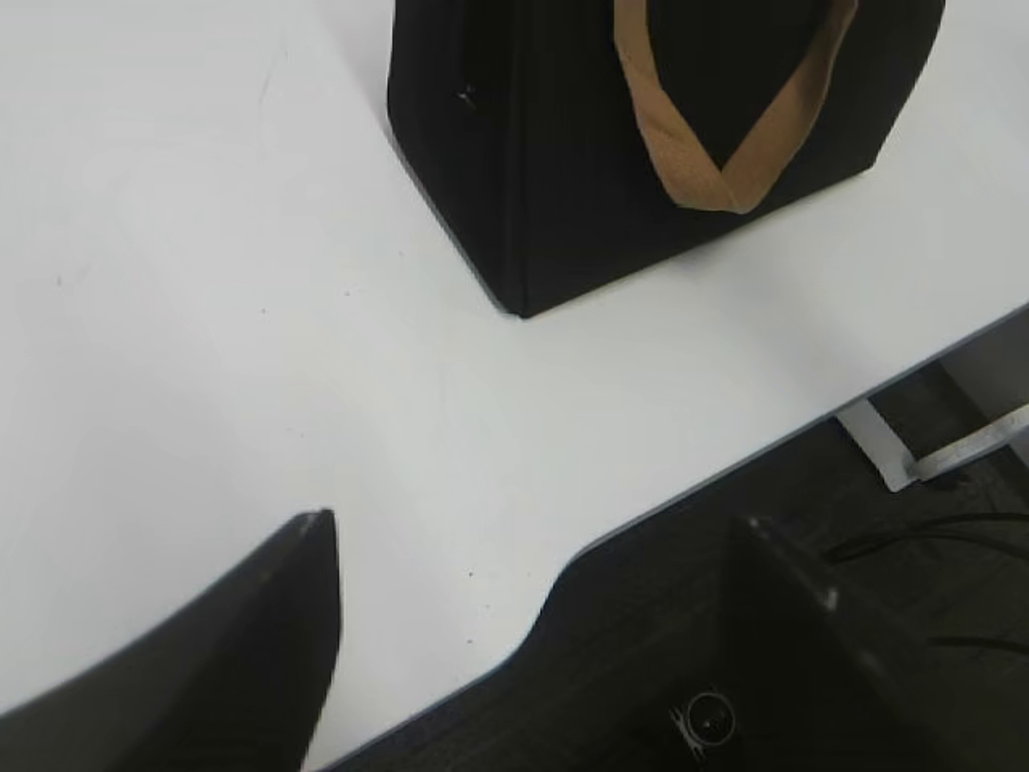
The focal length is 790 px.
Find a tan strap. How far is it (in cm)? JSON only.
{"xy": [695, 180], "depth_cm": 34.2}
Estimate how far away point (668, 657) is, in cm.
106.2
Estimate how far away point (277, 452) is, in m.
0.341
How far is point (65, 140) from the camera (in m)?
0.427
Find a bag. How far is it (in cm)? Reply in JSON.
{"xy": [587, 140], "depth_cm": 31.8}
